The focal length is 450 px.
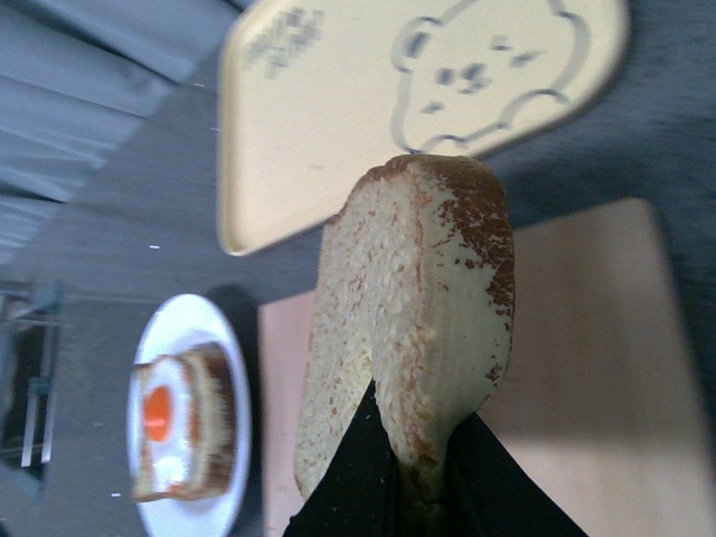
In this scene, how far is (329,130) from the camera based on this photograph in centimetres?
30.0

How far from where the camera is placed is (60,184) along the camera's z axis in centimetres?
75.4

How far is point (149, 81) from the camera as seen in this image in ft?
1.645

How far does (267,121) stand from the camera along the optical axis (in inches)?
14.22

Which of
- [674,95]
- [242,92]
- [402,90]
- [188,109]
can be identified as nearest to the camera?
[674,95]

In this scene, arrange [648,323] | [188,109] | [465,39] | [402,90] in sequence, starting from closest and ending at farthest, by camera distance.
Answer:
1. [648,323]
2. [465,39]
3. [402,90]
4. [188,109]

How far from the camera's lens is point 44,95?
497 mm

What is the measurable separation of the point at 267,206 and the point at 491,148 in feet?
0.627

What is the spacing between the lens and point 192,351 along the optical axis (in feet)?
1.047

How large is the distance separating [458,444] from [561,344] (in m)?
0.105

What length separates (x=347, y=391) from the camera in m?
0.117

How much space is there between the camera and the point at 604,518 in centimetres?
14.2

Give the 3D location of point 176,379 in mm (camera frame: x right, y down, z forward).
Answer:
(-121, 70, 294)

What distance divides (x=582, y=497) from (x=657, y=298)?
7.0cm

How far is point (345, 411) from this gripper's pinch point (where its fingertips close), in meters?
0.023

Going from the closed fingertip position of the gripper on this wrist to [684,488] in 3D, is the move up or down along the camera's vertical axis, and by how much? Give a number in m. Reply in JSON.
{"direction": "down", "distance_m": 0.040}

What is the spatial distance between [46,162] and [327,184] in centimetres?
59.4

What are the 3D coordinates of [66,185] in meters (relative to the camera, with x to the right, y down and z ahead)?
(-0.503, -0.154, 0.761)

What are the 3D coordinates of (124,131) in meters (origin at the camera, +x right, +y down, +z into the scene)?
(-0.312, -0.191, 0.591)

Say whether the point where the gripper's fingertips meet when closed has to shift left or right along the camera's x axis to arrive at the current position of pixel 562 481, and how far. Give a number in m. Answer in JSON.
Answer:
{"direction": "right", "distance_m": 0.062}

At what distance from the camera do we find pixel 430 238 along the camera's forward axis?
7.2 cm

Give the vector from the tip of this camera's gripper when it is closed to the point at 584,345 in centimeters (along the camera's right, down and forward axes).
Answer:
(7.1, 0.2, 5.3)

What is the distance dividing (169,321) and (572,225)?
1.125ft

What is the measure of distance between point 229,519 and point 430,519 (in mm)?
266

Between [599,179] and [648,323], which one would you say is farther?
[599,179]

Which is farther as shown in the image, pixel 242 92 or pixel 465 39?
pixel 242 92

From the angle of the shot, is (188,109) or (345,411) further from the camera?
(188,109)
